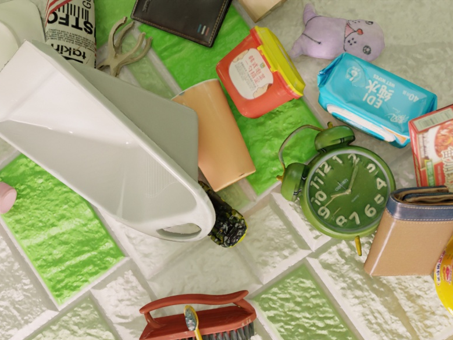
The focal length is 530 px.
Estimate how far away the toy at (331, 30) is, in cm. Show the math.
Edge pixels: (303, 22), (384, 45)
Real size ≈ 10.3 cm
Size in the image = √((384 − 303)² + (45 − 22)²) = 84 px
Distance = focal length × real size / size in the image = 530 × 10.3 / 84 = 65.0 cm
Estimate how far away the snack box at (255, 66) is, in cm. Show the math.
Edge pixels: (253, 27), (297, 98)
Real size ≈ 10.1 cm
Size in the image = √((297 − 253)² + (98 − 27)²) = 84 px
Distance = focal length × real size / size in the image = 530 × 10.1 / 84 = 63.7 cm
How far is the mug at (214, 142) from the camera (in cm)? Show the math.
Edge pixels: (193, 85), (234, 182)
Real size ≈ 13.1 cm
Size in the image = √((234 − 193)² + (182 − 85)²) = 105 px
Distance = focal length × real size / size in the image = 530 × 13.1 / 105 = 66.1 cm
